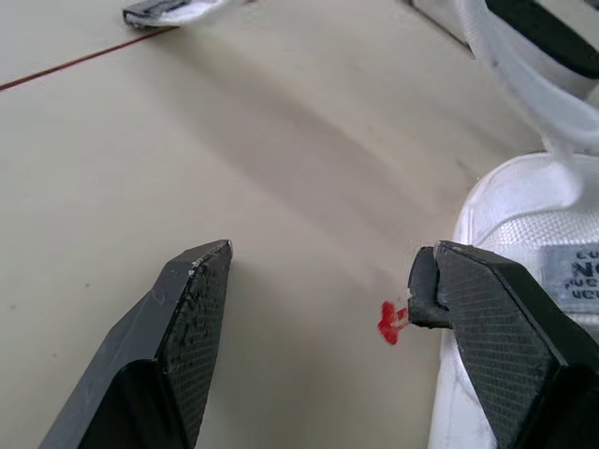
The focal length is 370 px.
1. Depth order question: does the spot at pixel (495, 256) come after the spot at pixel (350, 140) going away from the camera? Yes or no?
No
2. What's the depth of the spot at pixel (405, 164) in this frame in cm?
15.8 centimetres
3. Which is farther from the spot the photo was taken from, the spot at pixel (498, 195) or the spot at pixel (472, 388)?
The spot at pixel (498, 195)
